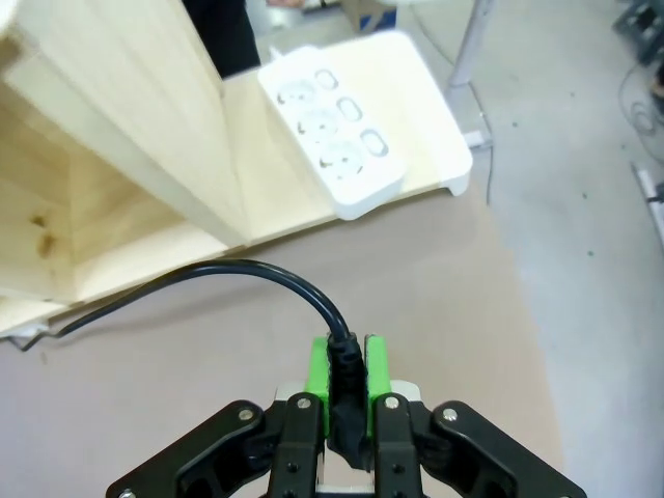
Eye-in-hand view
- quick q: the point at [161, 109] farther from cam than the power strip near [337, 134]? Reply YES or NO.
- NO
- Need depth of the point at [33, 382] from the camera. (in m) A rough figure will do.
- 0.38 meters
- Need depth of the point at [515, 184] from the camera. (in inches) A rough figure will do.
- 53 inches
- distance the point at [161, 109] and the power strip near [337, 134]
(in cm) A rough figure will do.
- 17 centimeters
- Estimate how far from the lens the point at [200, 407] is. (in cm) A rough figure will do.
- 37 centimeters
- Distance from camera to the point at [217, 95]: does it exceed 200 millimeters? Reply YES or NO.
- YES
